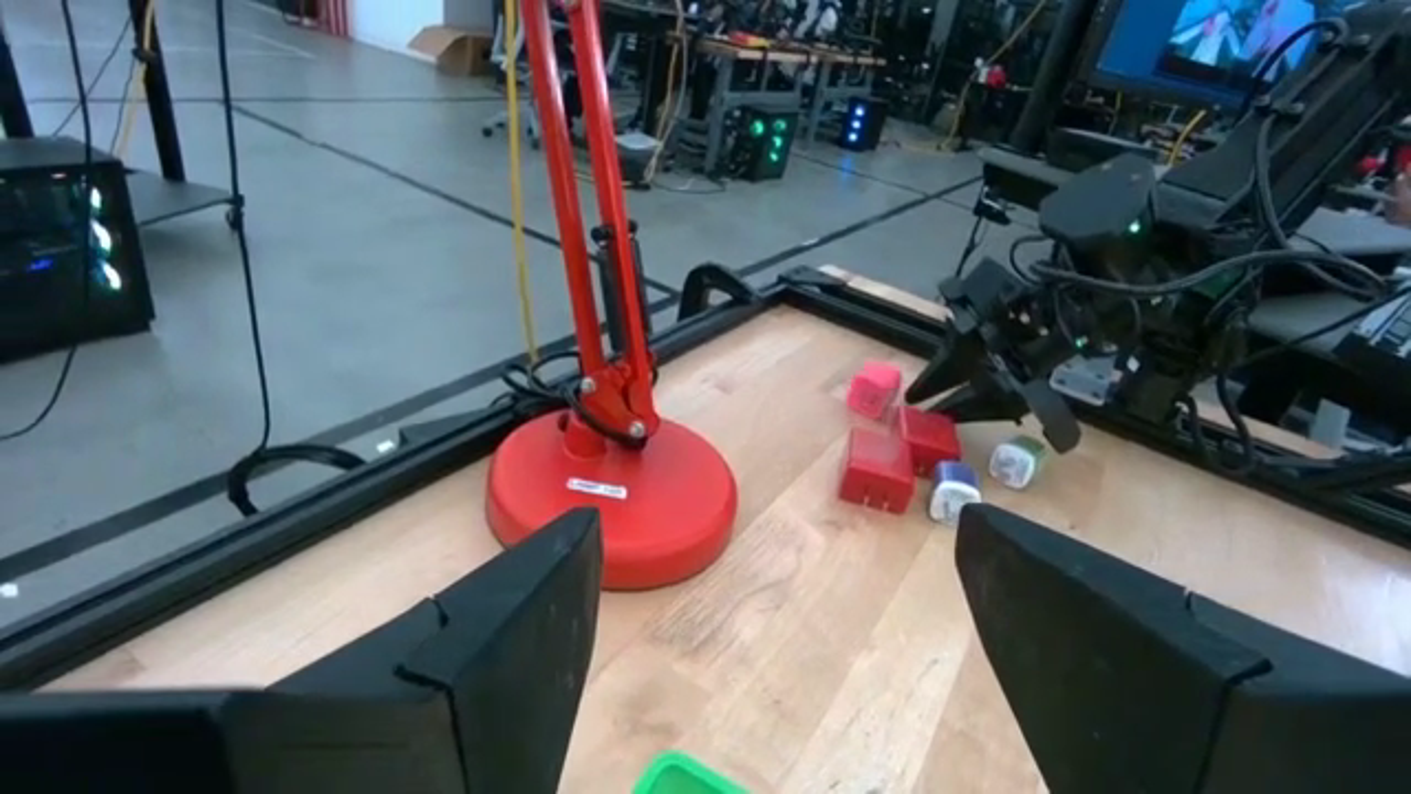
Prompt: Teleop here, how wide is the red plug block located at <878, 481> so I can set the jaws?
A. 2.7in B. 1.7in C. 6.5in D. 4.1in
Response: B

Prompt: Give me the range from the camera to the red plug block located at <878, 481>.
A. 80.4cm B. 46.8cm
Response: B

